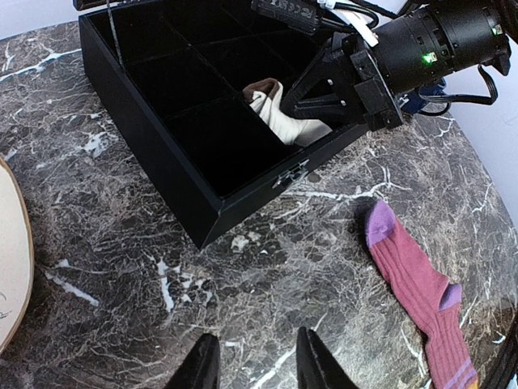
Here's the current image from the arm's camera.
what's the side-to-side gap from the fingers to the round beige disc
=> left: 17.0 cm
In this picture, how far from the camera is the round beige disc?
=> 14.6 cm
